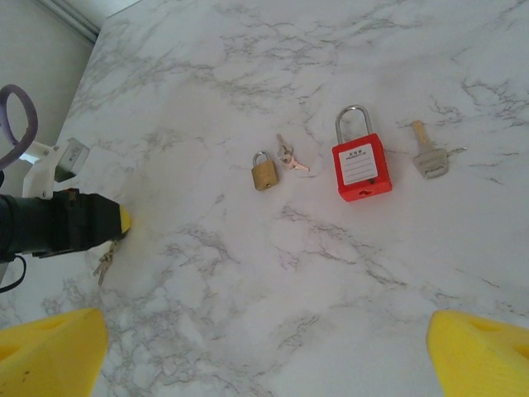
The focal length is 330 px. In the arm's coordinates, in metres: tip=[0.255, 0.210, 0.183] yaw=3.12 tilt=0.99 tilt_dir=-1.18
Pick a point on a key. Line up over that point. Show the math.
Key: pixel (431, 161)
Where the gripper would land: (395, 342)
Gap right in the image ≈ 0.047 m
Gap up in the image ≈ 0.128 m
Image right, in the arm's axes = (cos(yaw), sin(yaw)) = (cos(3.12), sin(3.12)) = (-1.000, 0.022)
Image up, in the arm's axes = (-sin(yaw), cos(yaw)) = (-0.022, -1.000)
Move = gap right × image right + gap up × image up = 0.047 × (-1.000, 0.022) + 0.128 × (-0.022, -1.000) = (-0.050, -0.127) m
Goal = tip + move = (0.255, 0.210) + (-0.050, -0.127) = (0.205, 0.083) m
Length of the move = √((-0.050)² + (-0.127)²) = 0.136 m
Lined up already (within 0.02 m)? 0.136 ≥ 0.02, so no
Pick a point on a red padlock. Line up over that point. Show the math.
Red padlock: pixel (362, 175)
Where the gripper would land: (395, 342)
Gap right in the image ≈ -0.002 m
Gap up in the image ≈ 0.120 m
Image right, in the arm's axes = (cos(yaw), sin(yaw)) = (cos(3.12), sin(3.12)) = (-1.000, 0.022)
Image up, in the arm's axes = (-sin(yaw), cos(yaw)) = (-0.022, -1.000)
Move = gap right × image right + gap up × image up = -0.002 × (-1.000, 0.022) + 0.120 × (-0.022, -1.000) = (-0.001, -0.120) m
Goal = tip + move = (0.255, 0.210) + (-0.001, -0.120) = (0.254, 0.090) m
Length of the move = √((-0.001)² + (-0.120)²) = 0.120 m
Lined up already (within 0.02 m)? 0.120 ≥ 0.02, so no
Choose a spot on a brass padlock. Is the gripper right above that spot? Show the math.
Brass padlock: pixel (263, 171)
Where the gripper would land: (395, 342)
Gap right in the image ≈ -0.097 m
Gap up in the image ≈ 0.157 m
Image right, in the arm's axes = (cos(yaw), sin(yaw)) = (cos(3.12), sin(3.12)) = (-1.000, 0.022)
Image up, in the arm's axes = (-sin(yaw), cos(yaw)) = (-0.022, -1.000)
Move = gap right × image right + gap up × image up = -0.097 × (-1.000, 0.022) + 0.157 × (-0.022, -1.000) = (0.094, -0.159) m
Goal = tip + move = (0.255, 0.210) + (0.094, -0.159) = (0.349, 0.051) m
Length of the move = √(0.094² + (-0.159)²) = 0.185 m
Lined up (within 0.02 m)? 0.185 ≥ 0.02, so no
